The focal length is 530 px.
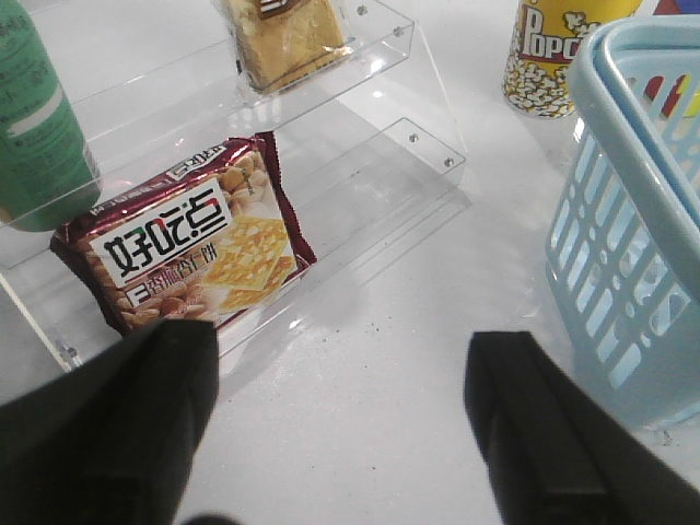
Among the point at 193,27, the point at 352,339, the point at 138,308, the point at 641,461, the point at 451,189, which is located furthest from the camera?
the point at 193,27

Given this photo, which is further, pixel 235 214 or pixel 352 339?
pixel 352 339

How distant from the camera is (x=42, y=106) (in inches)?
10.89

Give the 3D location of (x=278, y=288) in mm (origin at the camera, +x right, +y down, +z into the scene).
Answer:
(-55, 38, 403)

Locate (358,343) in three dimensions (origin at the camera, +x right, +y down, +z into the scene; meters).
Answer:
(0.005, 0.078, 0.396)

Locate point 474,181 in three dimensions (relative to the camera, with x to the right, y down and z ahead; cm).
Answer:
(11.6, -5.4, 50.4)

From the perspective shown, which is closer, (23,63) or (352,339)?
(23,63)

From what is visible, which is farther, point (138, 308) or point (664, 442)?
point (664, 442)

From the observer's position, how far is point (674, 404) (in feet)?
1.013

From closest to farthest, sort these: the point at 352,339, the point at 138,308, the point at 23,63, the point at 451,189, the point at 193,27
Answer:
the point at 23,63
the point at 138,308
the point at 352,339
the point at 451,189
the point at 193,27

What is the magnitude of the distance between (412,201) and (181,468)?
41.4 centimetres

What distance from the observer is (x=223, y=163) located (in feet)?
1.087

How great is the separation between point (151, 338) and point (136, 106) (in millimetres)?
503

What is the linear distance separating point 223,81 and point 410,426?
413 mm

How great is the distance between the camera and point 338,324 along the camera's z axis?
0.405 meters

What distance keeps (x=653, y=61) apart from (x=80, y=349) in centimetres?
43.3

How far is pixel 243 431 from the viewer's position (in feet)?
1.163

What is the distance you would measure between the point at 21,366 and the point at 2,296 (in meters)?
0.067

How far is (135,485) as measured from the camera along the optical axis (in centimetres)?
7.1

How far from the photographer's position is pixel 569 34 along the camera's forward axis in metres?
0.481

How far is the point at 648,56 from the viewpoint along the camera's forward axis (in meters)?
0.341

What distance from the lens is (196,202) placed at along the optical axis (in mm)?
323

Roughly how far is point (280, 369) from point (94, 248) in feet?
0.500
